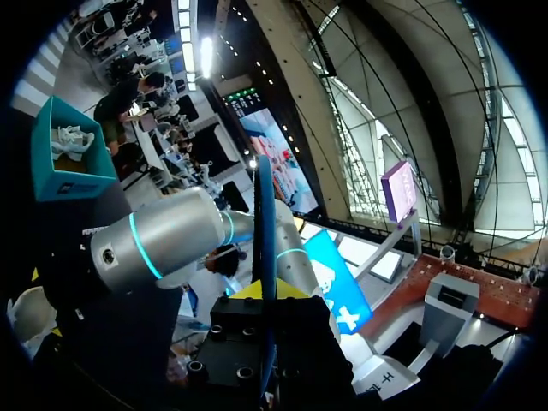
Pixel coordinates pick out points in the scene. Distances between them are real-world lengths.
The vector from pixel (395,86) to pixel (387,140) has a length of 1.68 m.
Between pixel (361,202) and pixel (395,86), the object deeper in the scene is pixel (361,202).
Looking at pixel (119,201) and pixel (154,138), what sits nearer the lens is pixel (119,201).
